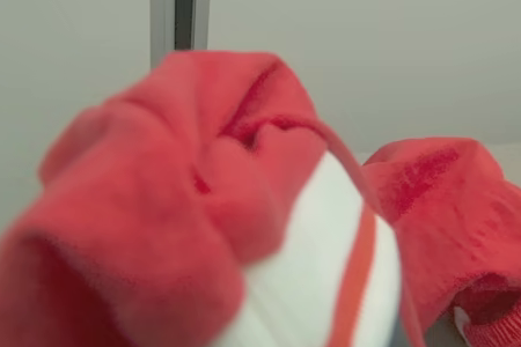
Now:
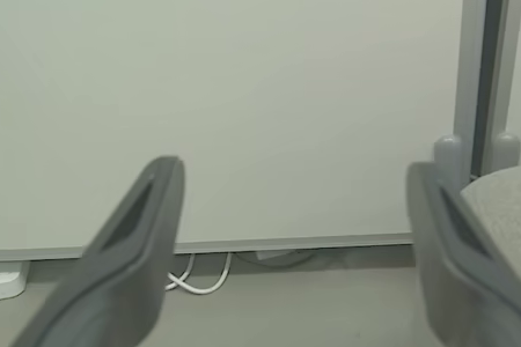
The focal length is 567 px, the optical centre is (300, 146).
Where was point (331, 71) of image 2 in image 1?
[9, 77]
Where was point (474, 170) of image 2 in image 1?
hidden
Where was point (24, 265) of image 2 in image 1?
out of view
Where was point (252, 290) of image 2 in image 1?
out of view
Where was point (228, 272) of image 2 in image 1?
out of view
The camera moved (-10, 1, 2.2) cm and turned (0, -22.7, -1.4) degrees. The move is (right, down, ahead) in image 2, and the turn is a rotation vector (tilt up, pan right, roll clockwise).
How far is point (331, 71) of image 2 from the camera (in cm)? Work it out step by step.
In image 1: (9, 77)
Lens distortion: small
With the camera's turn undone = (9, 77) rotated by (0, 22.7, 1.4) degrees = (257, 81)
Parallax in x = 257 - 331 = -74 px
Pixels from centre = 257 - 300 = -43 px
Depth = (focal length * move right - pixels from centre * move ahead) / parallax = (567 * (-10) - (-43) * 2.2) / (-74) = (-5670 - (-94.6)) / (-74) = -5575.4 / (-74) = 75.3 cm
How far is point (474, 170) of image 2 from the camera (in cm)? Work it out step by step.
In image 1: hidden, so can't triangulate
Depth by eye ~ 83.0 cm
